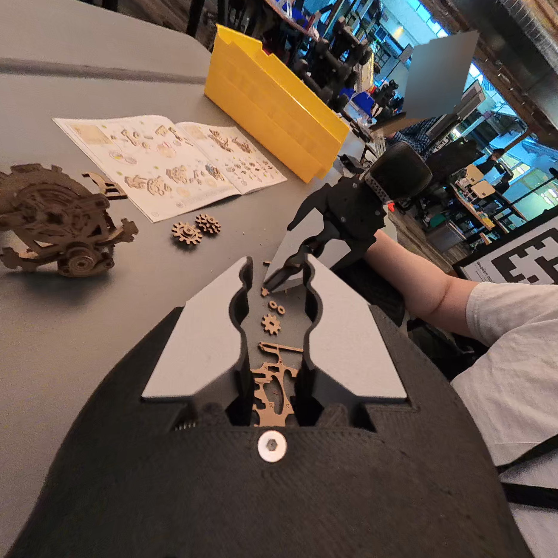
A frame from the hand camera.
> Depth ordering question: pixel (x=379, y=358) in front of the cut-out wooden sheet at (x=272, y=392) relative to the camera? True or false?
True
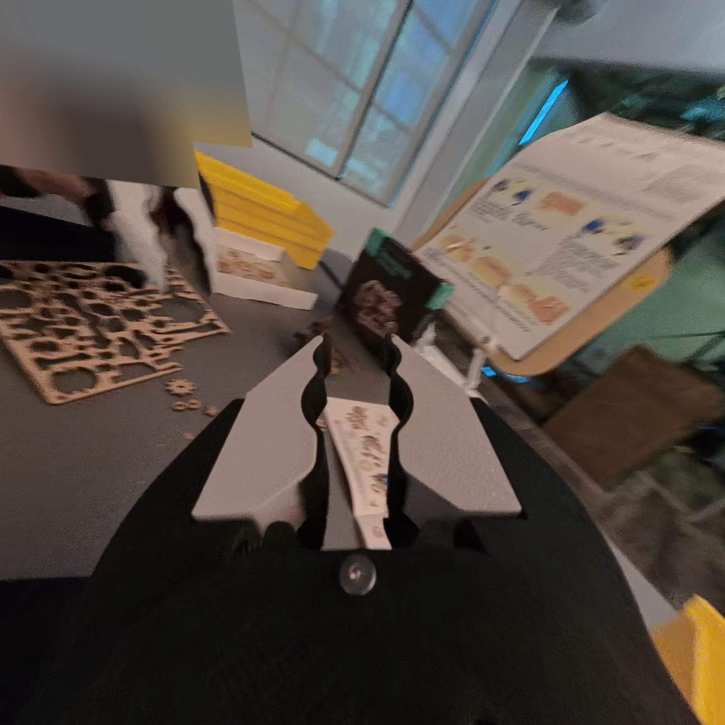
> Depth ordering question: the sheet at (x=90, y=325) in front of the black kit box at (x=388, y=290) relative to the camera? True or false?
True
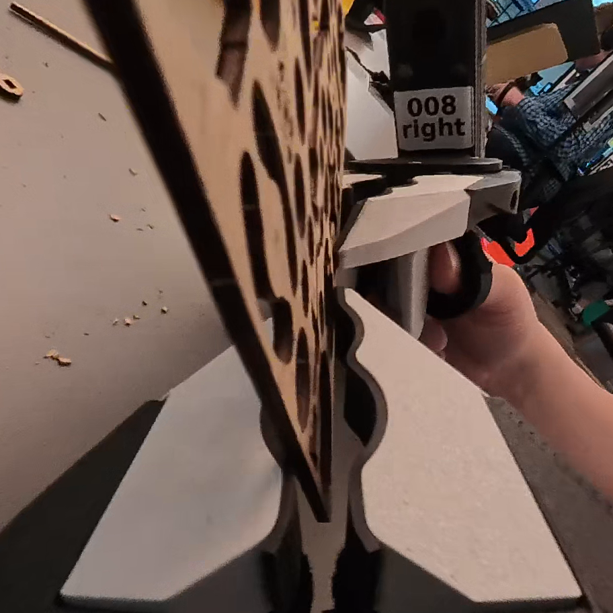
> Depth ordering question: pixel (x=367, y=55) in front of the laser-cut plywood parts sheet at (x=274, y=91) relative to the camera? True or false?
False
